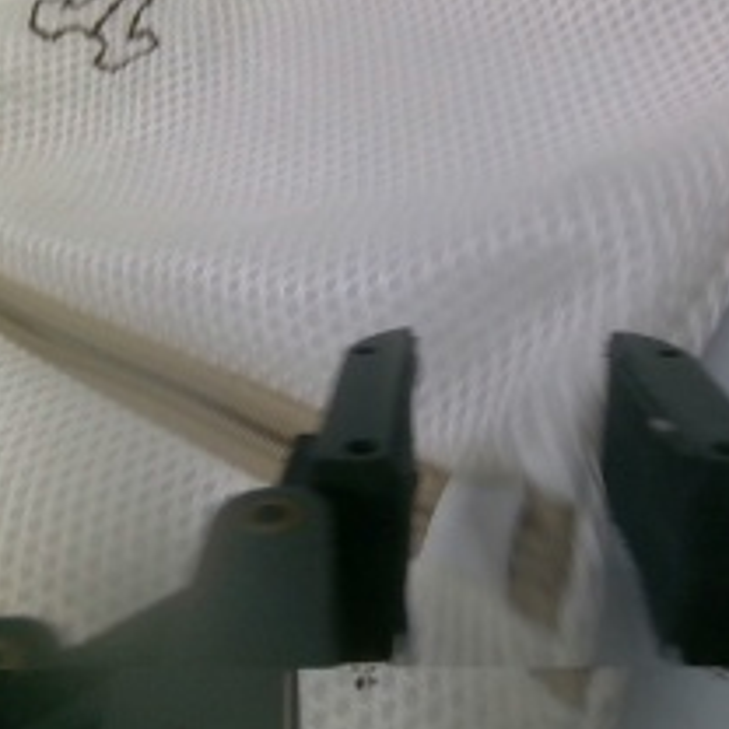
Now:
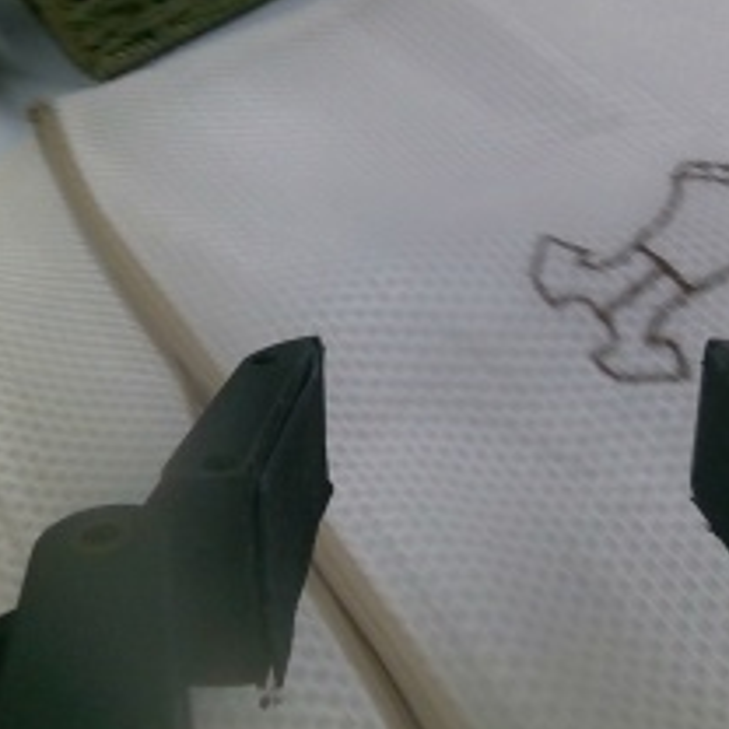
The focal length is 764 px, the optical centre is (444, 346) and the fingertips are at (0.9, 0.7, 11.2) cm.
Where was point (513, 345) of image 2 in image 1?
[27, 75]
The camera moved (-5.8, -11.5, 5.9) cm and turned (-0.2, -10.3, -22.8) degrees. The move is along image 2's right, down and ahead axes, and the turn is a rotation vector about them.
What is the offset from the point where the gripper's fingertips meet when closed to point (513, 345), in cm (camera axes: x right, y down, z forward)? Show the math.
Same point in image 1: (27, 75)
Lens distortion: small
With the camera's turn undone = (27, 75) rotated by (0.2, 10.3, 22.8) degrees = (313, -17)
Parallax in y = -17 - 345 = -362 px
Pixels from centre = -17 - 346 = -363 px
Depth = (focal length * move down - pixels from centre * move ahead) / parallax = (764 * (-11.5) - (-363) * 5.9) / (-362) = (-8786 - (-2141.7)) / (-362) = -6644.3 / (-362) = 18.4 cm
Right of the camera = (x - centre x) * depth / focal length = (513 - 444) * 18.4 / 764 = 1.7 cm
Down from the camera = (y - centre y) * depth / focal length = (345 - 346) * 18.4 / 764 = 0.0 cm
Offset = (right, down, depth) - fingertips = (1.7, 0.0, 18.4) - (0.9, 0.7, 11.2) = (0.8, -0.7, 7.2) cm
Between the fingers? no
